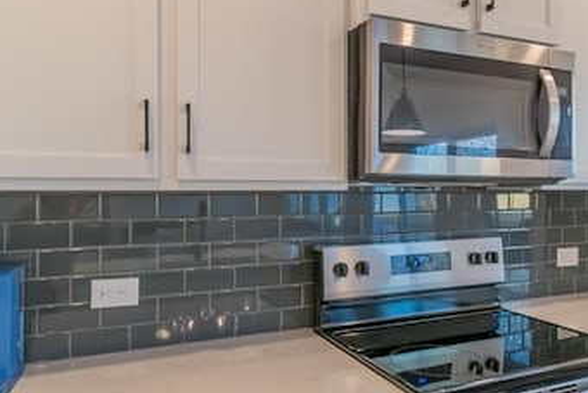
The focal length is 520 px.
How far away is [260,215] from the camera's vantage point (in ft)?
5.69

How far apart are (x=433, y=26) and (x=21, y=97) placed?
43.2 inches

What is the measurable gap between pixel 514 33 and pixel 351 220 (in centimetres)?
83

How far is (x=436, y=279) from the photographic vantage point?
6.24 ft

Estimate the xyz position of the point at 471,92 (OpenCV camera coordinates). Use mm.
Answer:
(551, -321, 1545)

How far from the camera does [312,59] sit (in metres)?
1.47

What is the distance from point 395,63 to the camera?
1450mm

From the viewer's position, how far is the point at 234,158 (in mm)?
1400

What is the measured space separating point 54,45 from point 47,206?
0.49m

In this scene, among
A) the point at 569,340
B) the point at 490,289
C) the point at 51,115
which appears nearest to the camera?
the point at 51,115

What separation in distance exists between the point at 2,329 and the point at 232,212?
68cm

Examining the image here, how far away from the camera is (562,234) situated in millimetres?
2230

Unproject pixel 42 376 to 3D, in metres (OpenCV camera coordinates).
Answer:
(-0.66, 0.48, 1.47)

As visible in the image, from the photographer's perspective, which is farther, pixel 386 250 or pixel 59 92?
pixel 386 250

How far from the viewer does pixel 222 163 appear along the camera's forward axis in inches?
54.6

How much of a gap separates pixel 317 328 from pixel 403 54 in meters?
0.94

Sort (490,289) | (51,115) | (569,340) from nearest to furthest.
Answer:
(51,115) → (569,340) → (490,289)

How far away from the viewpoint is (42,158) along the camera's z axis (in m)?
1.26

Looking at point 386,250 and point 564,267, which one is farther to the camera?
point 564,267

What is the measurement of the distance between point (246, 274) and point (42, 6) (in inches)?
37.0

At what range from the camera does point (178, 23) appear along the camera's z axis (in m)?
1.33

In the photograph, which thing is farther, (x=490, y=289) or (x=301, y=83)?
(x=490, y=289)

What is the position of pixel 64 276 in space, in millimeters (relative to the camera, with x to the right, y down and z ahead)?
(-644, 224, 1559)
